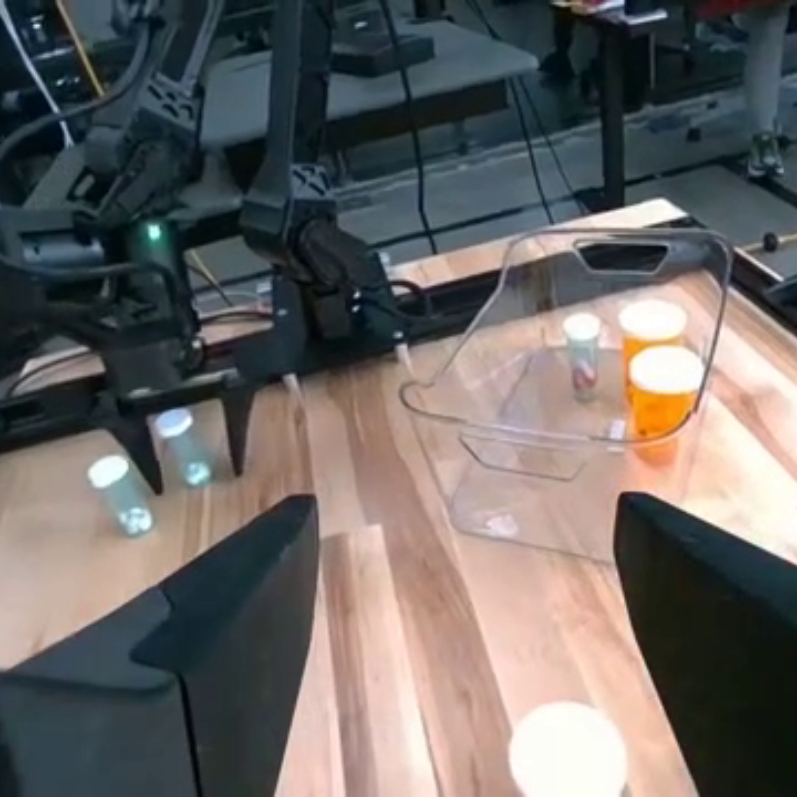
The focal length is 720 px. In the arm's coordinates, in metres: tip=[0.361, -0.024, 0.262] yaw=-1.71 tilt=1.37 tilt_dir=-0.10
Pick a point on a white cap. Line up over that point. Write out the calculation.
White cap: pixel (567, 762)
Going straight down, the gripper lands: below the image
Gap right in the image: about 0.013 m
Gap up in the image: about 0.078 m
Image right, in the arm's axes = (cos(yaw), sin(yaw)) = (cos(-1.71), sin(-1.71)) = (-0.139, -0.990)
Image up, in the arm's axes = (-sin(yaw), cos(yaw)) = (0.990, -0.139)
Move = gap right * image right + gap up * image up = 0.013 * (-0.139, -0.990) + 0.078 * (0.990, -0.139) = (0.075, -0.024) m
Goal = tip + move = (0.361, -0.024) + (0.075, -0.024) = (0.436, -0.048) m
Length of the move = sqrt(0.075^2 + (-0.024)^2) = 0.079 m
Lined up already (within 0.02 m)? 0.079 >= 0.02, so no
